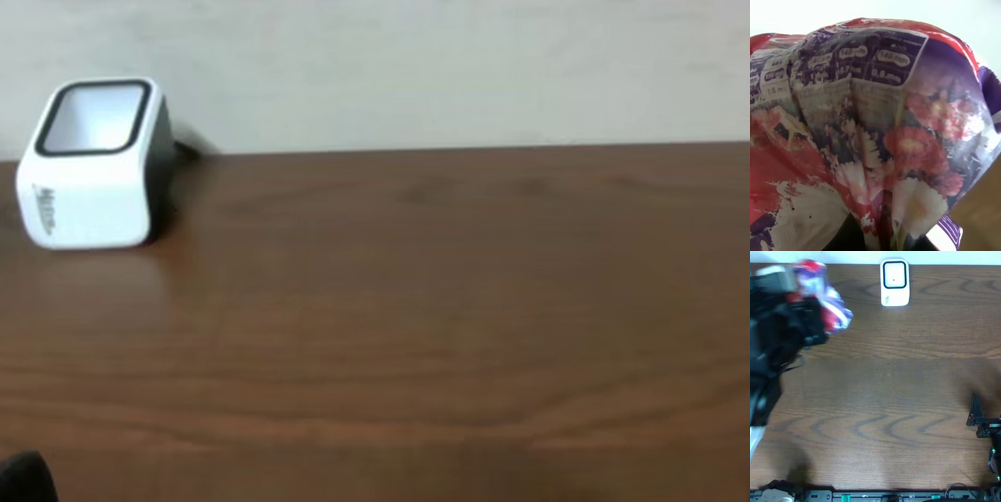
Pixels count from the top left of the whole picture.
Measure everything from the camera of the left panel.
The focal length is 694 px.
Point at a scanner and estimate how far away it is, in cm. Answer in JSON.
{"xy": [99, 163], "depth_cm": 45.4}
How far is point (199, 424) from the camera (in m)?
0.341
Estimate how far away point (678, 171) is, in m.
0.558
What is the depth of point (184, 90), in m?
0.583
